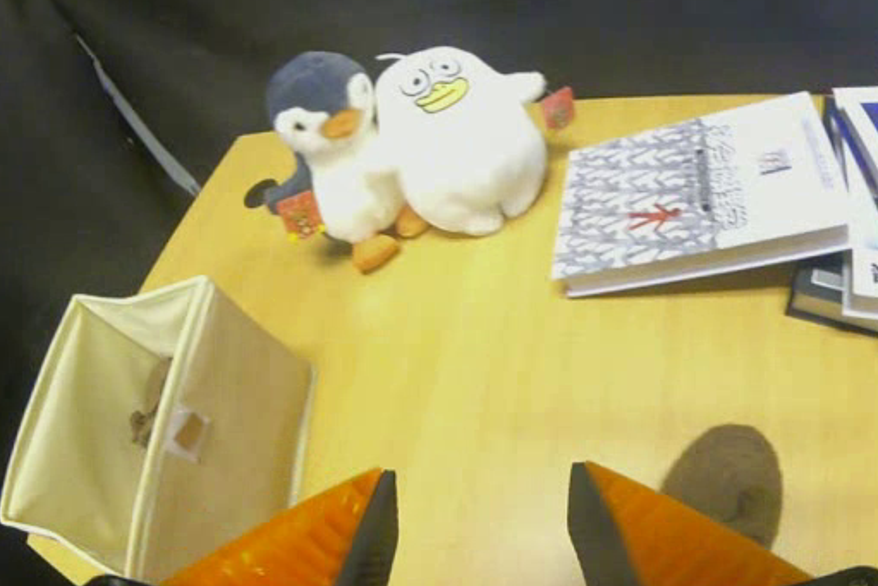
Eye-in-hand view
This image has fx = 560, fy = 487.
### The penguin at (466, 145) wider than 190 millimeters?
no

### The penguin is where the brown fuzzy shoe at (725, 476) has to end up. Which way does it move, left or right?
left

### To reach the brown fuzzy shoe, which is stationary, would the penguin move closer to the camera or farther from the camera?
closer

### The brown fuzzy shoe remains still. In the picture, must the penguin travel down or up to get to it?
down

